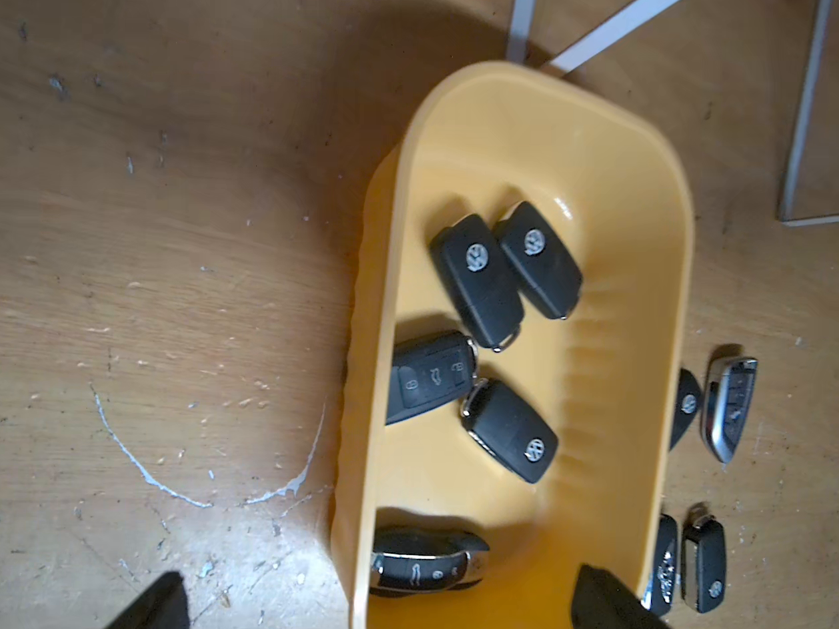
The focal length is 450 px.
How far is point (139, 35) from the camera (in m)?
0.181
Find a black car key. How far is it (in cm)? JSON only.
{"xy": [468, 259], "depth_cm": 23.1}
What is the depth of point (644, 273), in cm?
24.1
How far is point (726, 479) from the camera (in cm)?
37.7
